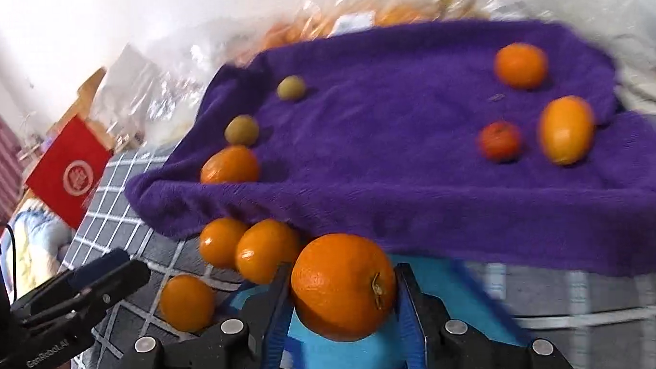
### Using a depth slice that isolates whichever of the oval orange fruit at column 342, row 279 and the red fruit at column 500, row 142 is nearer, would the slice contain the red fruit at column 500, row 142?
No.

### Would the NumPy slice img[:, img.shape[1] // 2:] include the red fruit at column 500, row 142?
Yes.

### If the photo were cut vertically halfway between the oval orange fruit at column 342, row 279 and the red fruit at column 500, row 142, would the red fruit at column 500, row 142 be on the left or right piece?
Right.

